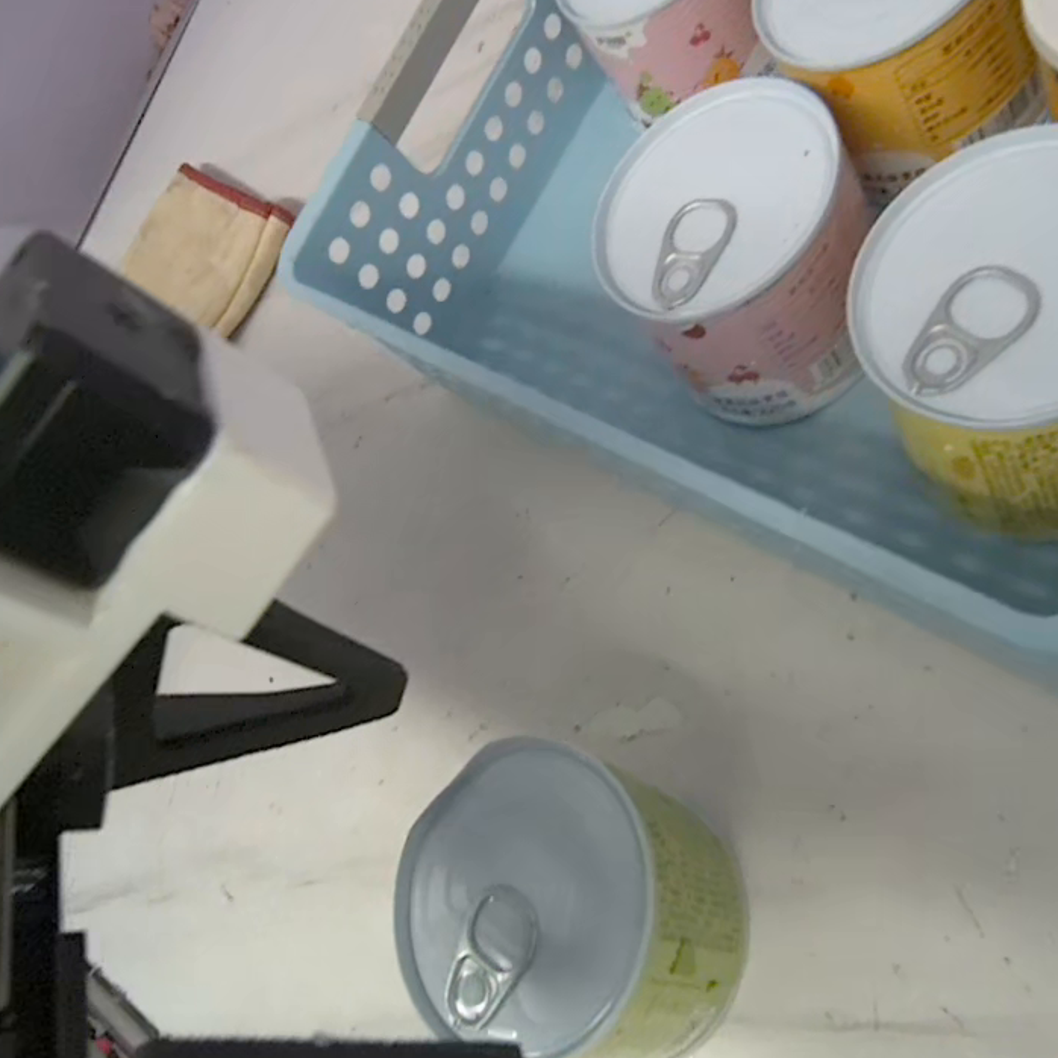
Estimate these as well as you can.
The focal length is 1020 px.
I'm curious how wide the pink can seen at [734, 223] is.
~6.9 centimetres
